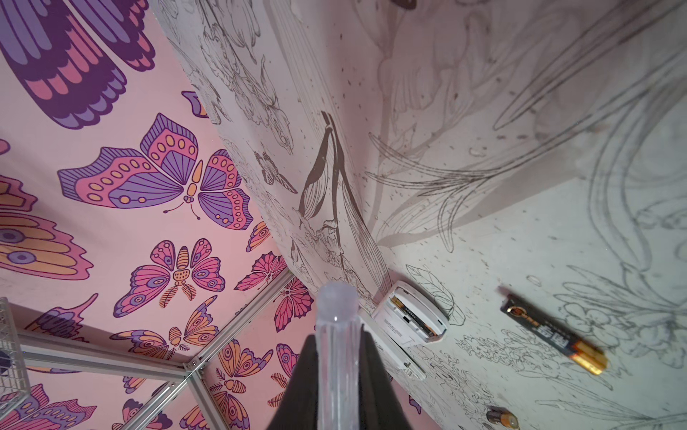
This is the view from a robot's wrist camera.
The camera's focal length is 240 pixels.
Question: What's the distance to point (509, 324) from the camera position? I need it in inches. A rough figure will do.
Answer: 6 inches.

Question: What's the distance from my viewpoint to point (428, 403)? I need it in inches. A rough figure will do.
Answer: 19 inches.

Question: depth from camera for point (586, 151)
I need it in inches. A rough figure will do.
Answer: 3 inches.

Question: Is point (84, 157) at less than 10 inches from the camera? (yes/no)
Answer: No.

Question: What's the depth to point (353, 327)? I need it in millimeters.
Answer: 84 millimeters.

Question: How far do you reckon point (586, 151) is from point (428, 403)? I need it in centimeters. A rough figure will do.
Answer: 58 centimeters.

